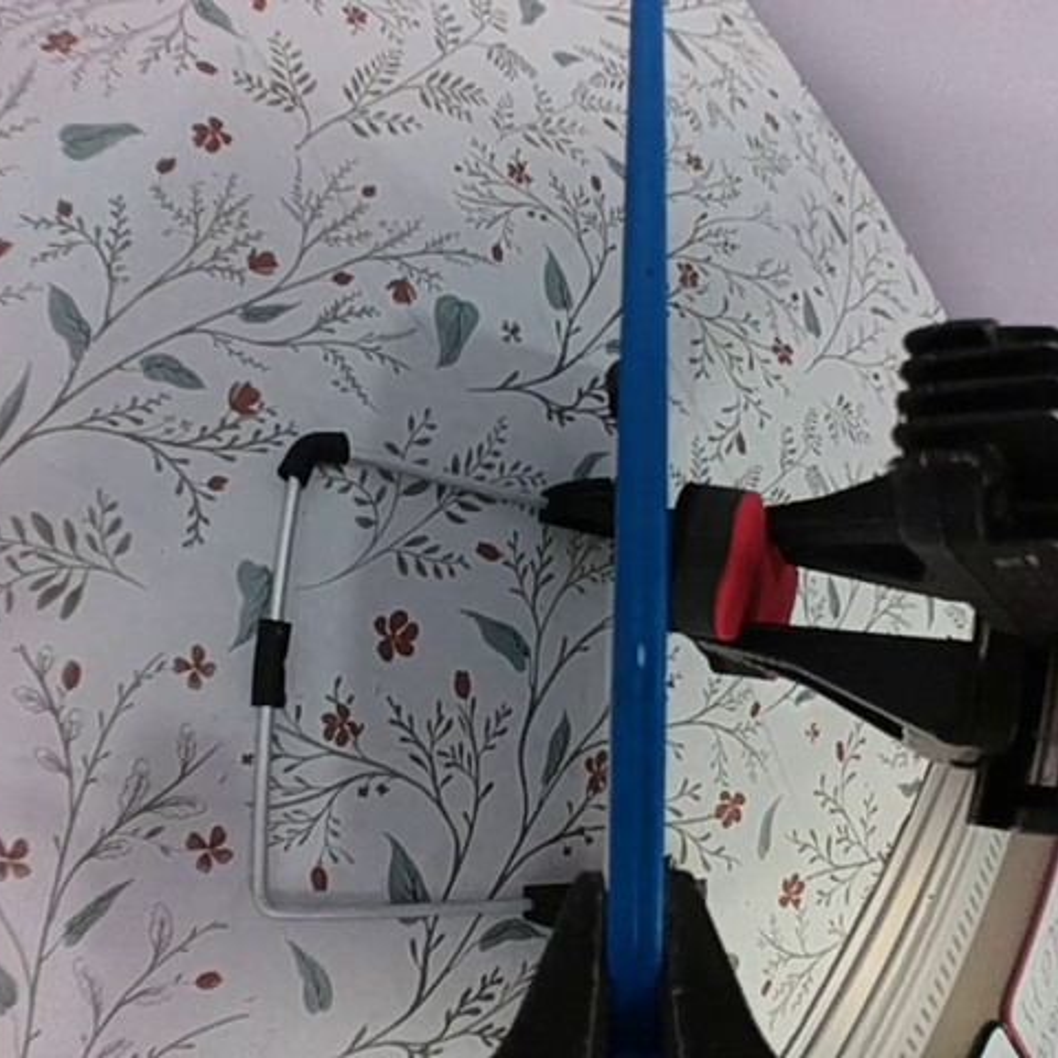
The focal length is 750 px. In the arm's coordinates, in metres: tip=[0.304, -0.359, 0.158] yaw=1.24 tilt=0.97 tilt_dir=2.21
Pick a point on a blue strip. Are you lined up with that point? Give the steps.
Blue strip: pixel (644, 549)
Spot straight below the gripper: (313, 802)
Error right in the picture: about -0.017 m, ignoring height (the point only appears right of the landing spot because of the viewpoint)
Error up in the picture: about 0.042 m
Picture right, in the arm's axes = (cos(yaw), sin(yaw)) = (cos(1.24), sin(1.24)) = (0.325, 0.946)
Picture up, in the arm's axes = (-sin(yaw), cos(yaw)) = (-0.946, 0.325)
Move = error right * picture right + error up * picture up = -0.017 * (0.325, 0.946) + 0.042 * (-0.946, 0.325) = (-0.045, -0.002) m
New position = tip + move = (0.304, -0.359) + (-0.045, -0.002) = (0.259, -0.361) m
Distance to move = sqrt((-0.045)^2 + (-0.002)^2) = 0.045 m
Lined up (within 0.02 m)? 0.045 >= 0.02, so no
